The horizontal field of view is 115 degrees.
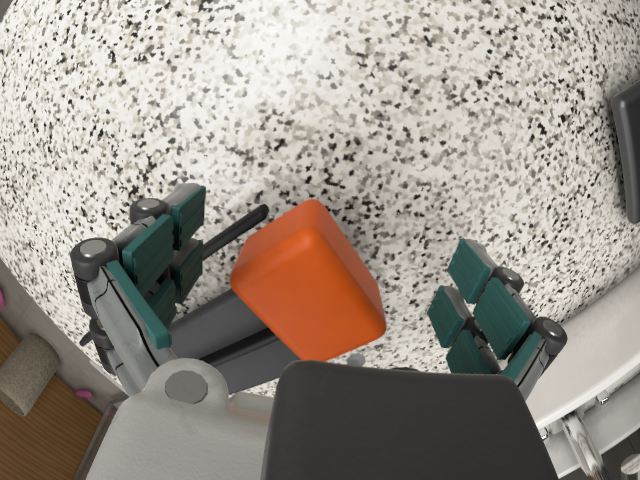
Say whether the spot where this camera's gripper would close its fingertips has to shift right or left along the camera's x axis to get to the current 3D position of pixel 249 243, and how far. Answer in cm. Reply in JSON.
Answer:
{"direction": "left", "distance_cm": 4.1}

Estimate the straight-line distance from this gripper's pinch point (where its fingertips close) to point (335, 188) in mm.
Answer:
84

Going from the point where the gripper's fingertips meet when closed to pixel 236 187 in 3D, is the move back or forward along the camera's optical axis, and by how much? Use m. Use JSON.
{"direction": "forward", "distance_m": 0.072}

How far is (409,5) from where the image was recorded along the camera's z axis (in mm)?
161

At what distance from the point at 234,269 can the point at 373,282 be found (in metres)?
0.081

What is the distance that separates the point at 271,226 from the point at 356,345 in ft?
0.255

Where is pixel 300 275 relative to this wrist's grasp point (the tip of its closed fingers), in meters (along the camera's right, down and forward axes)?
(-0.012, 0.008, -0.008)

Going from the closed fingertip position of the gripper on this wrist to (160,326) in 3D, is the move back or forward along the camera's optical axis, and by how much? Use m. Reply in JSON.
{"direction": "back", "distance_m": 0.090}

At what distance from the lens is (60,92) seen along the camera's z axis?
182mm

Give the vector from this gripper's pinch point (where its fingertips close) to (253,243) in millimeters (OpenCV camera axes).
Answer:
(-38, -6, 13)

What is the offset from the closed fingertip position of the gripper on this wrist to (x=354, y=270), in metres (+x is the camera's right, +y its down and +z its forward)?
(0.013, 0.007, 0.007)

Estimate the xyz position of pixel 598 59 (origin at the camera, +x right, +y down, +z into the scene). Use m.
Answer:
(0.227, -0.147, 0.159)

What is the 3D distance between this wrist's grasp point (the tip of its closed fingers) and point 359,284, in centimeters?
2.1

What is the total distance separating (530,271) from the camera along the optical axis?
25.0 cm

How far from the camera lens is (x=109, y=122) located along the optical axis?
0.646 ft

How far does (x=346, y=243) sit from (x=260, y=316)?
0.060 meters

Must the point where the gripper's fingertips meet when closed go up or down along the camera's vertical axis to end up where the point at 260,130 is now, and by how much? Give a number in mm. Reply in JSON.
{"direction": "up", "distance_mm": 81}

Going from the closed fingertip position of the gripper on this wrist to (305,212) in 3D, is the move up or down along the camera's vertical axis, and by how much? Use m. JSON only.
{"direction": "up", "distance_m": 0.021}

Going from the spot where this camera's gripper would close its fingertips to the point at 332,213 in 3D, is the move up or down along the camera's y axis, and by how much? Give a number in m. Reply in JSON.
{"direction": "up", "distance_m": 0.027}

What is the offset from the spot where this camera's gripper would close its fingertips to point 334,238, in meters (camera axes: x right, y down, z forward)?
(0.003, -0.008, 0.004)
